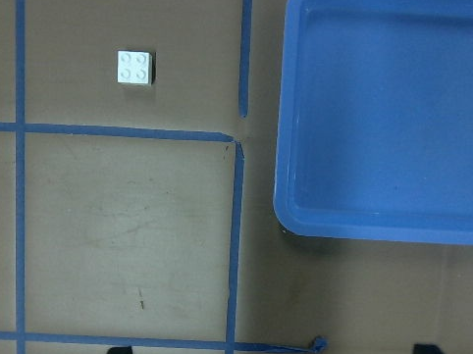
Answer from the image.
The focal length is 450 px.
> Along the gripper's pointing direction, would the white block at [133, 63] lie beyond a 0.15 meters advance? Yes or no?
Yes
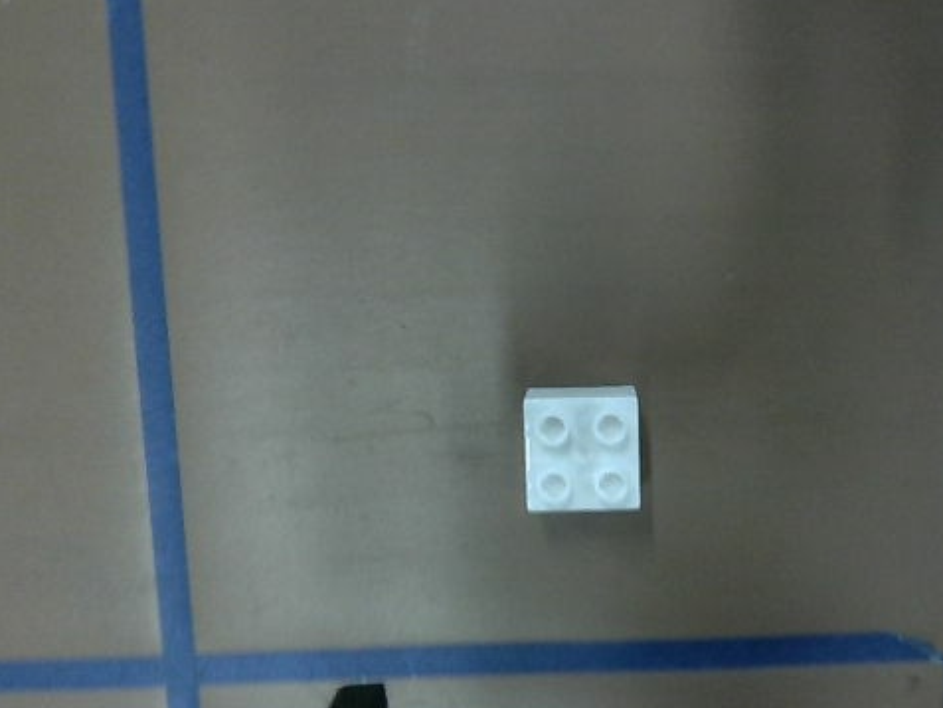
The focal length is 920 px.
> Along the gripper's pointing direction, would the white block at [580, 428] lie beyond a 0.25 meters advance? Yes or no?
No
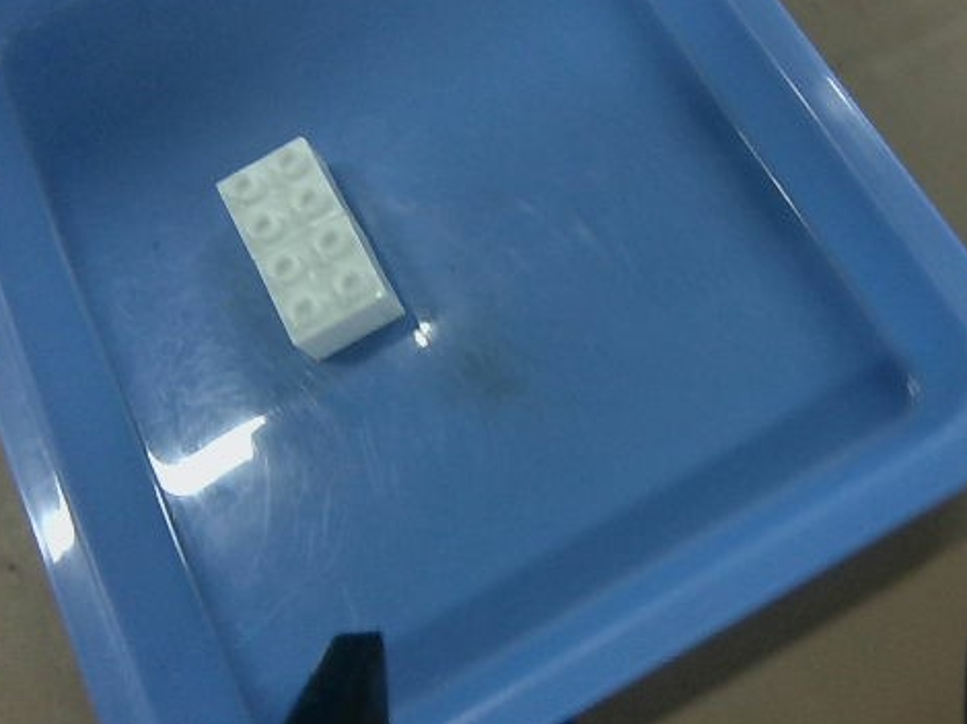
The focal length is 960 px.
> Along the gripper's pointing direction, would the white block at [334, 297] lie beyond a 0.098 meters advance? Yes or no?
Yes
